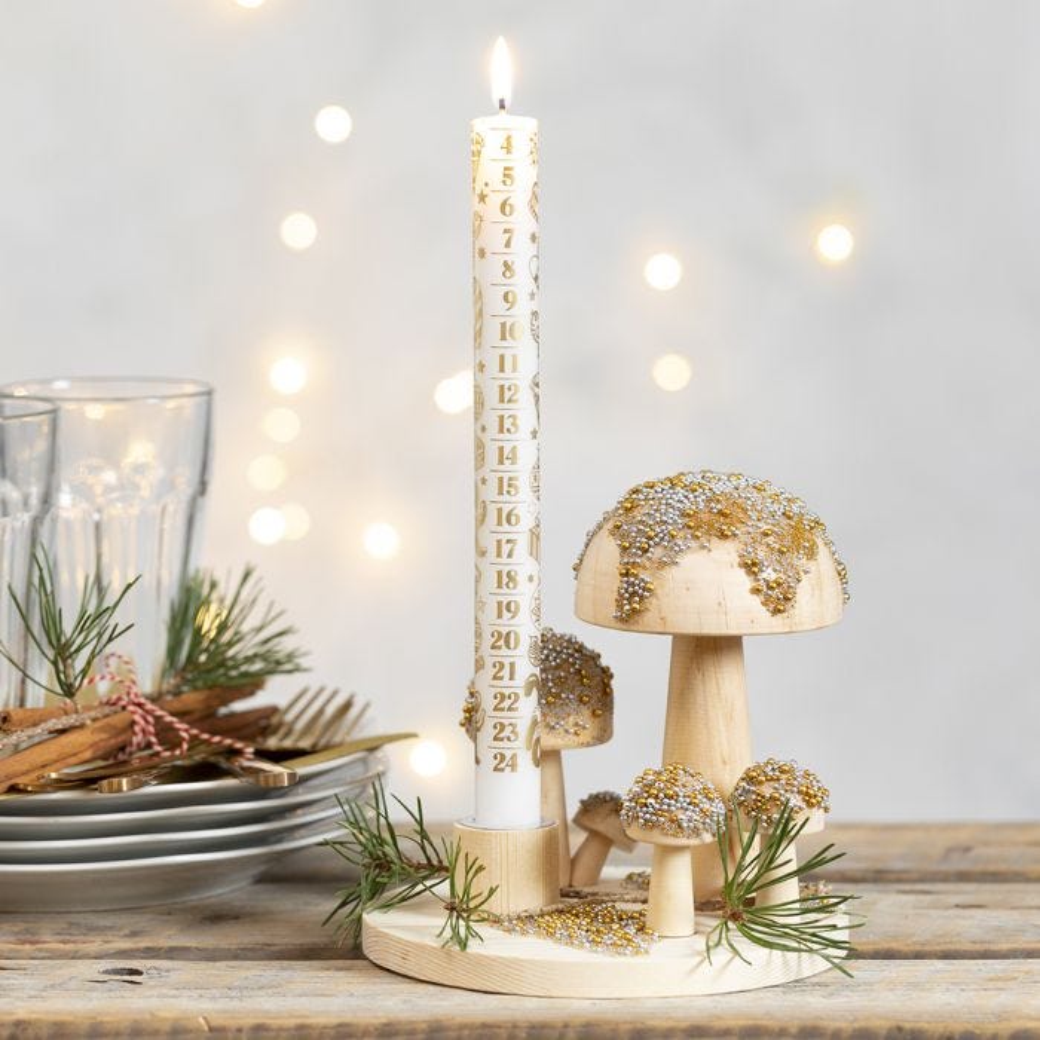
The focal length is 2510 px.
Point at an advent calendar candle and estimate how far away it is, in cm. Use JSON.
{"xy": [508, 459], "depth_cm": 81.9}
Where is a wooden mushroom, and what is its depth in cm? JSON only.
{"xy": [709, 600], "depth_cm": 79.6}
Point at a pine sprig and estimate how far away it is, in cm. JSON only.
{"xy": [404, 869], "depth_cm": 84.8}
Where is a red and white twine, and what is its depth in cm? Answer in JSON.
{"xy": [152, 715], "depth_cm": 91.6}
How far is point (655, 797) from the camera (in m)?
0.783
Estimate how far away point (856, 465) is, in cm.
122.1
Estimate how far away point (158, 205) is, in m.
1.221
